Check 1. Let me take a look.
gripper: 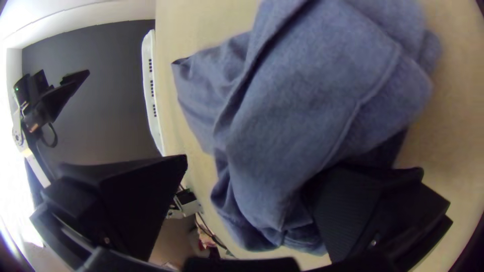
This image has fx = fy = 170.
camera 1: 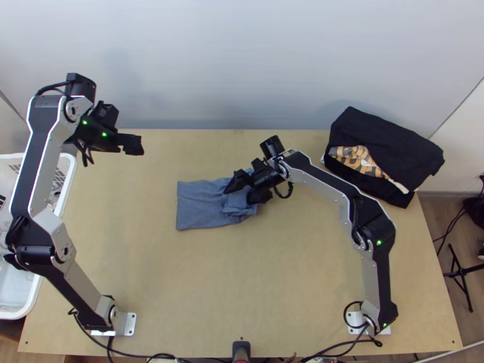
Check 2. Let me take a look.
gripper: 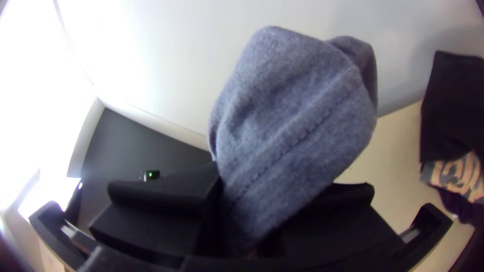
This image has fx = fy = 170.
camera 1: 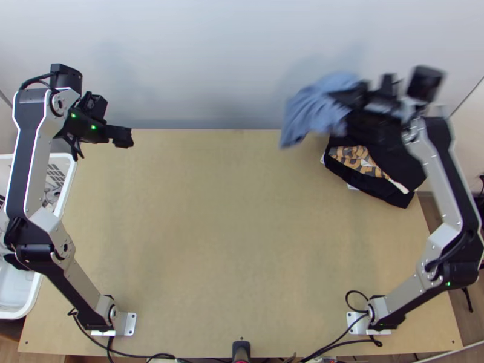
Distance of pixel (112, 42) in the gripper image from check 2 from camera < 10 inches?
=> No
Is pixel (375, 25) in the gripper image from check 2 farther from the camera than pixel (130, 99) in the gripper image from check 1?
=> No
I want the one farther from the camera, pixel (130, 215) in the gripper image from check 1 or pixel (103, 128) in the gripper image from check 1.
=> Pixel (103, 128) in the gripper image from check 1
